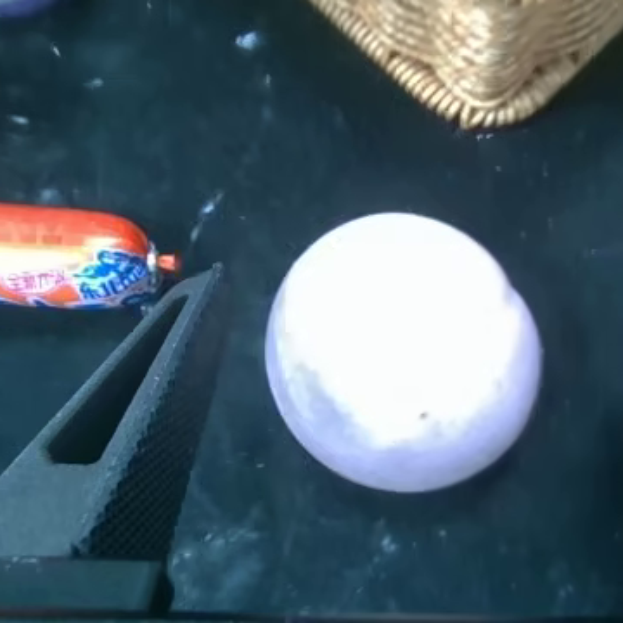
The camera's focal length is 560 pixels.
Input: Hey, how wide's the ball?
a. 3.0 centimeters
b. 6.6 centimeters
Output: b.
